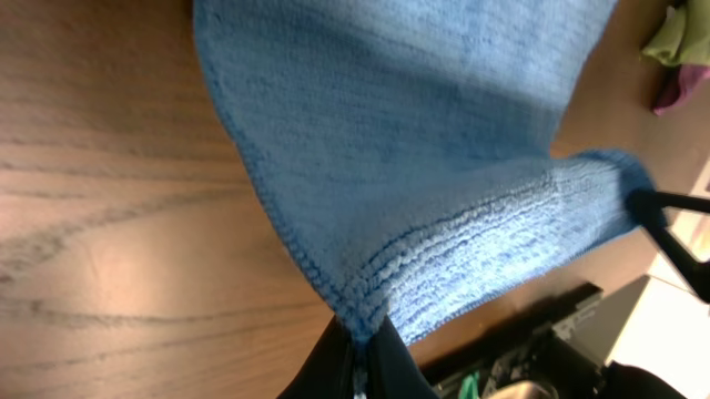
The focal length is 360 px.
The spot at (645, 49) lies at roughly 0.36 m from the camera.
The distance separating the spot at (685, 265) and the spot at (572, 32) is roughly 0.18 m.
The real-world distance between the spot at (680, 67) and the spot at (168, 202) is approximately 0.53 m.
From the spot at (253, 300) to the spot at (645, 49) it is 0.44 m.
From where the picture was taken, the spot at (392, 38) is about 0.18 m away.
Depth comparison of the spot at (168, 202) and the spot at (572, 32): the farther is the spot at (572, 32).
